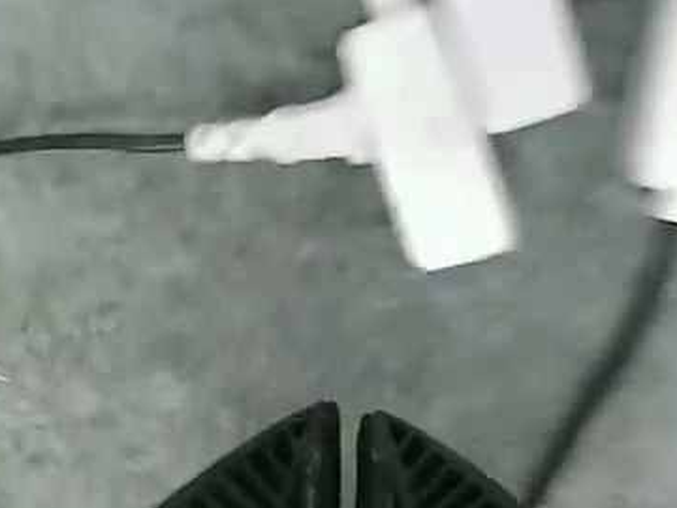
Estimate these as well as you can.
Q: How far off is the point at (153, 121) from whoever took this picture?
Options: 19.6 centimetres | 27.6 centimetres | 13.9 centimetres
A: 19.6 centimetres
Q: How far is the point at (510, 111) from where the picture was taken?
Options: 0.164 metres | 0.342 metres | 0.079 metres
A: 0.164 metres
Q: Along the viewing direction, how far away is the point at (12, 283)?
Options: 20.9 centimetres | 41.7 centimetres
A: 20.9 centimetres
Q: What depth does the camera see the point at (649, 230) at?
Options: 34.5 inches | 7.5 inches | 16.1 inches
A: 7.5 inches
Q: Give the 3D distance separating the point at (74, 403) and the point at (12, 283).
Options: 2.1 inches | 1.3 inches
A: 1.3 inches
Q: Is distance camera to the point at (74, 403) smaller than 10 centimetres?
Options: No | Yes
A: No
